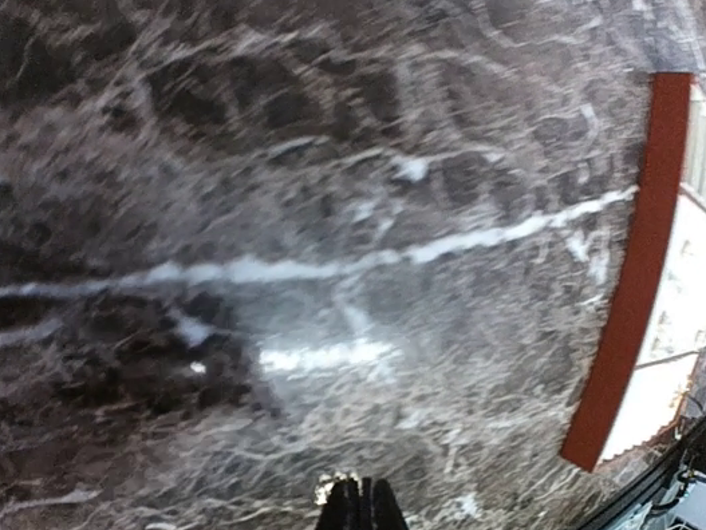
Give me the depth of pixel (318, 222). 111 millimeters.
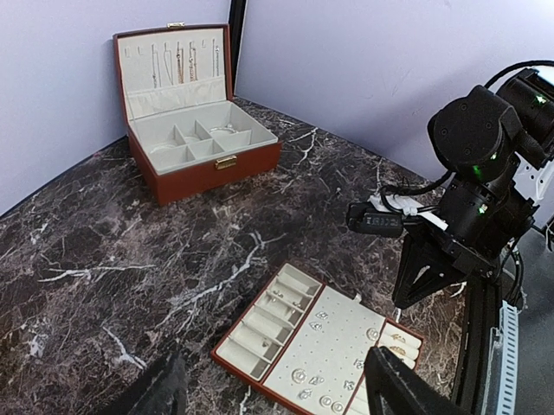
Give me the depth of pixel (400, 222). 256 millimeters.
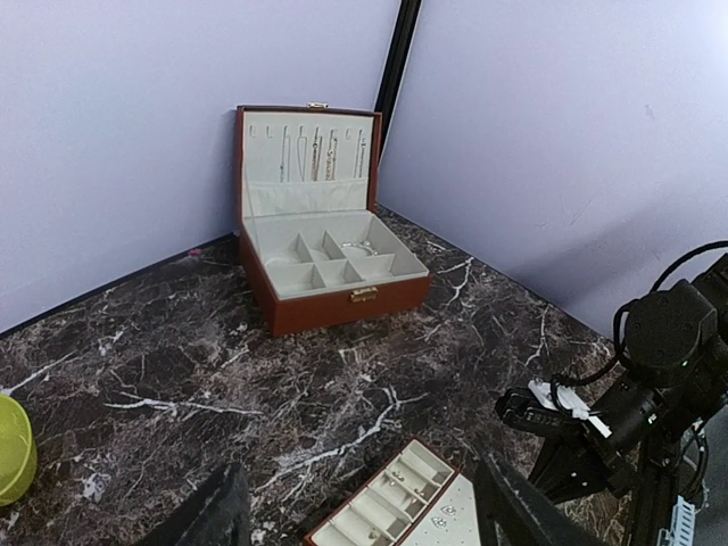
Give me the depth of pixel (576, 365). 537 millimeters.
